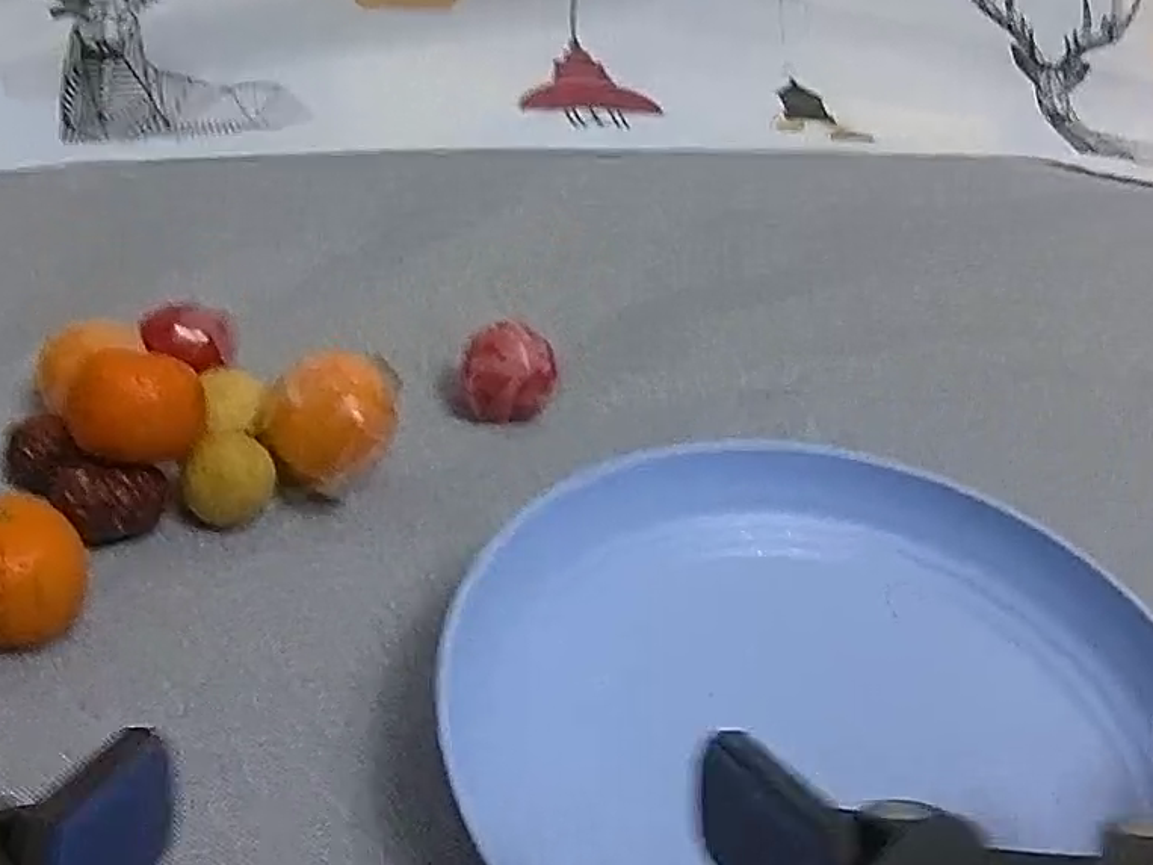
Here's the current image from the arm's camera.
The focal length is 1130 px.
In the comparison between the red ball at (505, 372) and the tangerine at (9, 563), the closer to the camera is the tangerine.
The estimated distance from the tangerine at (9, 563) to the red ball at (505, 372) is 0.17m.
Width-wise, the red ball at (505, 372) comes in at 0.03m.
